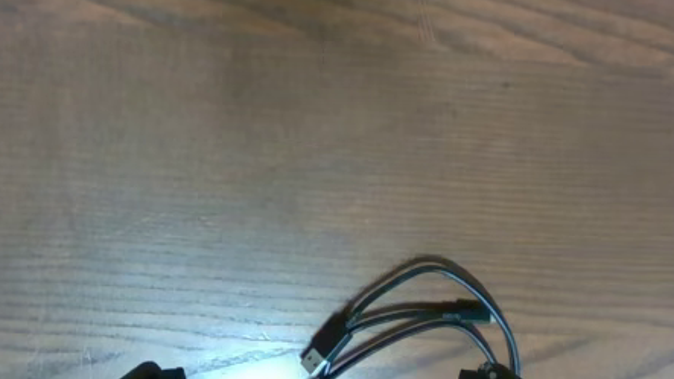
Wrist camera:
* **additional distance pixel <484, 181> beyond pixel <64, 55>:** 2.1 inches
* **real distance pixel <525, 142> to pixel <645, 265>:** 4.9 inches
* **pixel <645, 265> depth:** 13.4 inches
